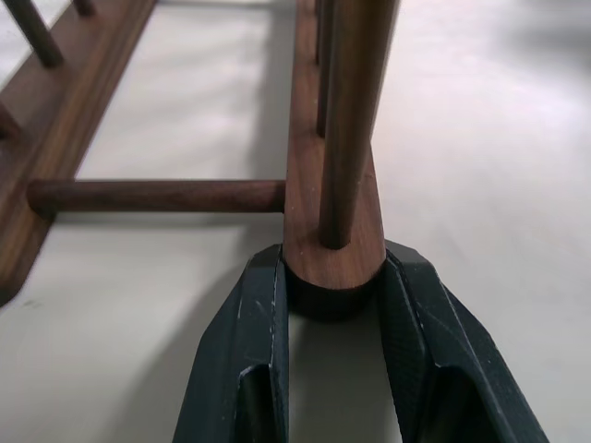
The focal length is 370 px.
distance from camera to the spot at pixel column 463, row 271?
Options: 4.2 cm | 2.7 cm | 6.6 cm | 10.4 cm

10.4 cm

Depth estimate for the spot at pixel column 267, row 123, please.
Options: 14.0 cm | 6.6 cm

14.0 cm

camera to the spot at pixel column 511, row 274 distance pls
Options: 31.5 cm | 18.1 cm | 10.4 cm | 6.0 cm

10.4 cm

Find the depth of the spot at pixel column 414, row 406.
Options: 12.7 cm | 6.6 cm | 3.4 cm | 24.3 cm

6.6 cm

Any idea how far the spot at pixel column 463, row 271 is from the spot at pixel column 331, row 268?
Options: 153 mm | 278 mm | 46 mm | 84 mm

46 mm

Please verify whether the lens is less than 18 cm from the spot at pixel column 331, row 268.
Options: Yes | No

Yes

